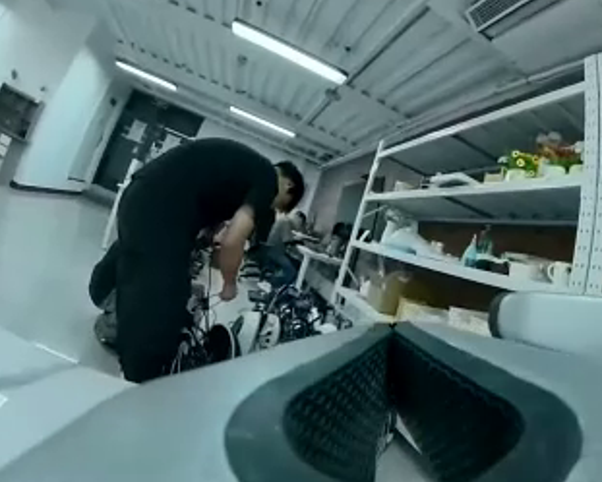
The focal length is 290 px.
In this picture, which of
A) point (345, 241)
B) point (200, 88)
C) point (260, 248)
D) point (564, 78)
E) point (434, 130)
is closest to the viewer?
point (564, 78)

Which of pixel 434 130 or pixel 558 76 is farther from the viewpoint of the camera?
pixel 434 130

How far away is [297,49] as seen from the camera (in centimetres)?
238.1

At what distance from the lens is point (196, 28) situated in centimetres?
317.2

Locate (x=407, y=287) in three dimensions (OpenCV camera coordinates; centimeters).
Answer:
(68.1, 32.4, 185.7)

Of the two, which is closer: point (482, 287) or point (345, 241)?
point (482, 287)

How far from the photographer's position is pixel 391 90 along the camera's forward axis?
10.126 ft

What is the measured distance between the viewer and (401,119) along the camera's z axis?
366.2 centimetres

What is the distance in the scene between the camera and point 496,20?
1189 millimetres

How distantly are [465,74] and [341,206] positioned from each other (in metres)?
2.214

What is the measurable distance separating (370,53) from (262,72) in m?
1.997

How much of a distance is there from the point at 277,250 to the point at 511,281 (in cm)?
339.9

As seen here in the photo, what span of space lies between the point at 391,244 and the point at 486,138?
3.164 feet

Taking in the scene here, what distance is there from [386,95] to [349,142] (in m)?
2.107

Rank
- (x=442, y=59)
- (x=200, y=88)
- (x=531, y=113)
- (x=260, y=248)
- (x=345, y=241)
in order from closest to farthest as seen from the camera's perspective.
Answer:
(x=531, y=113), (x=442, y=59), (x=345, y=241), (x=260, y=248), (x=200, y=88)

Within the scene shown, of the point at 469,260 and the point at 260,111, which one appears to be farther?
the point at 260,111

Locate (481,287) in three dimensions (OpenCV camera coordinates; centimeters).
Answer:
(116.8, 35.8, 173.1)

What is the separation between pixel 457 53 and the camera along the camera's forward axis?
6.475 feet

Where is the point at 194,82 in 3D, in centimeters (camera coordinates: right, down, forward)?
(-203.4, -271.1, 482.6)

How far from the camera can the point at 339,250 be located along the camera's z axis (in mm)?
3864

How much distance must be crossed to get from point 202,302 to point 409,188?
1594 millimetres

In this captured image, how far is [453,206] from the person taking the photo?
1722 mm

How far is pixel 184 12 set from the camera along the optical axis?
2.897m
